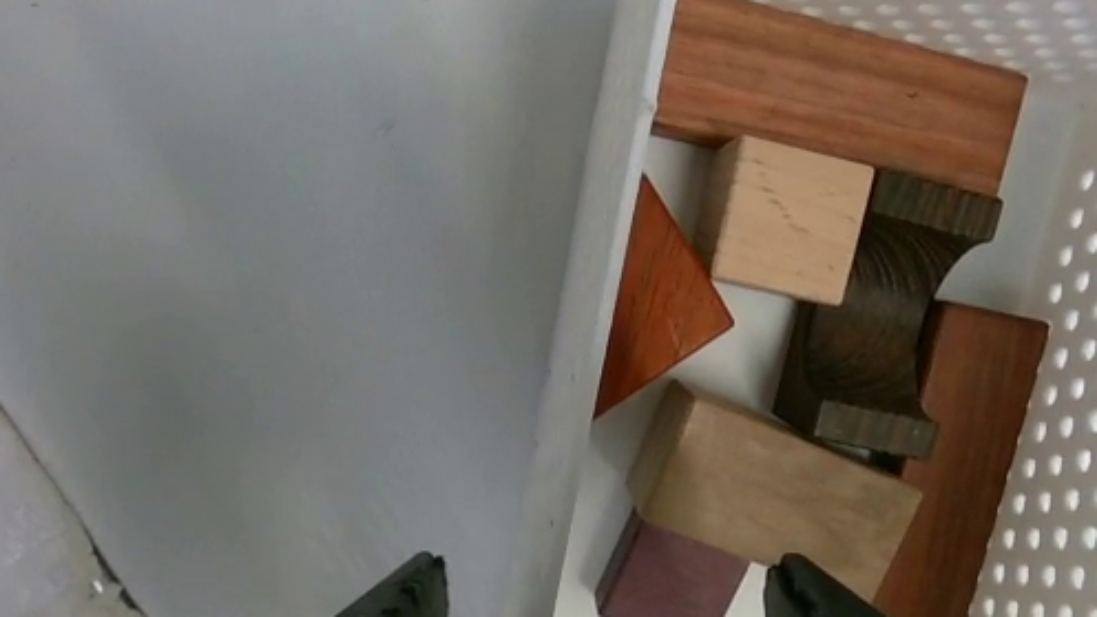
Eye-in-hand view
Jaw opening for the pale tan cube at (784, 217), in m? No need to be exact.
0.03 m, roughly.
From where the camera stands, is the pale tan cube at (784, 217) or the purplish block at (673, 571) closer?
It's the pale tan cube.
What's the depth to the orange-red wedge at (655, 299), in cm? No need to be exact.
Roughly 18 cm from the viewpoint.
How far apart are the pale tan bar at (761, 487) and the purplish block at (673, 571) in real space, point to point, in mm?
My estimate is 32 mm.
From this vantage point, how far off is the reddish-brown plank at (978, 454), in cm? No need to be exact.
It's roughly 21 cm from the lens.
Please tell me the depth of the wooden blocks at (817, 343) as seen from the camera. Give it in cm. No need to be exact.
Its depth is about 20 cm.
